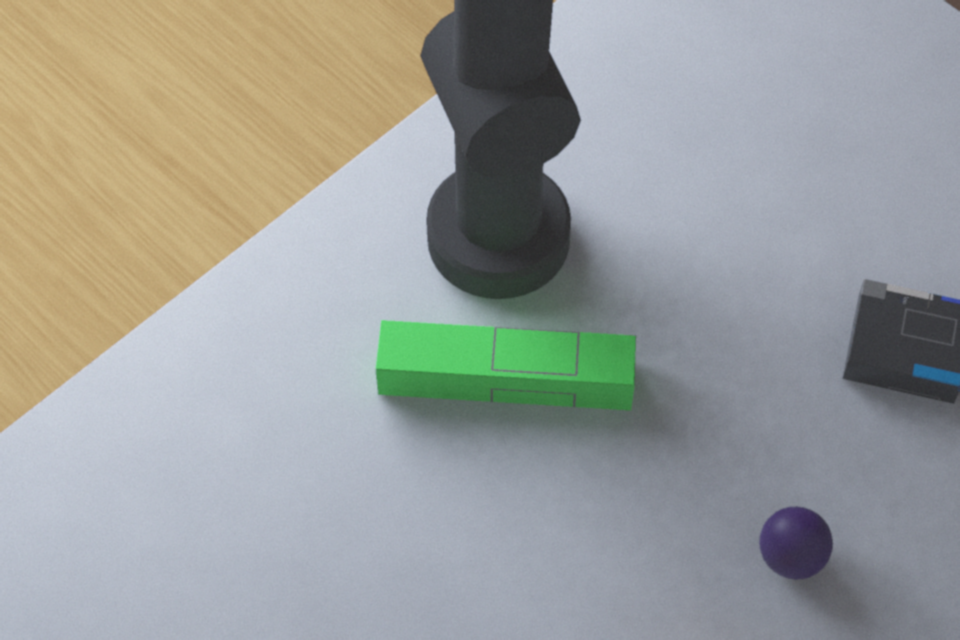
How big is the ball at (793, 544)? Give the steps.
True size: about 4.9 cm
Edges: (770, 568), (821, 517)
Size in the image = sqrt((821 - 770)^2 + (568 - 517)^2) = 72 px
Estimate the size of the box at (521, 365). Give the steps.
True size: about 18.5 cm
Edges: (377, 357), (634, 373)
Size in the image = sqrt((634 - 377)^2 + (373 - 357)^2) = 257 px
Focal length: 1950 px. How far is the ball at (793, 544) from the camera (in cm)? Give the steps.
Depth = focal length * true size / size in the image = 1950 * 4.9 / 72 = 132.7 cm
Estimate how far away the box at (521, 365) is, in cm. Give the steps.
Depth = focal length * true size / size in the image = 1950 * 18.5 / 257 = 140.4 cm
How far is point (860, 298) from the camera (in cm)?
143.9
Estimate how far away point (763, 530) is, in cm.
133.5
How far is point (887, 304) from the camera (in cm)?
143.5
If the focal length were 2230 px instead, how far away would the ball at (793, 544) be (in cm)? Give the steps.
Depth = focal length * true size / size in the image = 2230 * 4.9 / 72 = 151.8 cm
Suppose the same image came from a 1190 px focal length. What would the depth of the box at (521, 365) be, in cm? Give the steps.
Depth = focal length * true size / size in the image = 1190 * 18.5 / 257 = 85.7 cm
